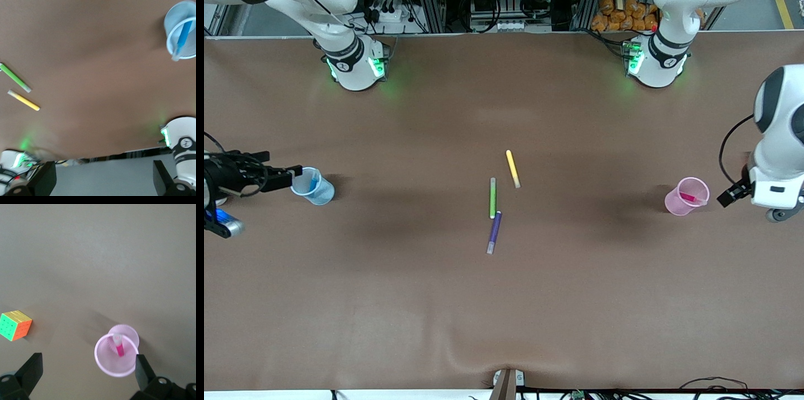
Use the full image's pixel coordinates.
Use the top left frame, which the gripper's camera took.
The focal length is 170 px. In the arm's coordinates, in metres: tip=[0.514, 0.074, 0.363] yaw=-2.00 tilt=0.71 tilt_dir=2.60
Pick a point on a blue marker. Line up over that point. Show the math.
Blue marker: pixel (182, 38)
Where the gripper would land: (122, 20)
Error right in the image ≈ 0.135 m
Error up in the image ≈ -0.006 m
Image right, in the arm's axes = (cos(yaw), sin(yaw)) = (cos(-2.00), sin(-2.00)) = (-0.416, -0.909)
Image up, in the arm's axes = (-sin(yaw), cos(yaw)) = (0.909, -0.416)
Move = error right × image right + error up × image up = 0.135 × (-0.416, -0.909) + (-0.006) × (0.909, -0.416) = (-0.062, -0.120) m
New position = tip + move = (0.514, 0.074) + (-0.062, -0.120) = (0.452, -0.046) m
Distance to move = √((-0.062)² + (-0.120)²) = 0.135 m
Lined up before moving (within 0.02 m)? 0.135 ≥ 0.02, so no
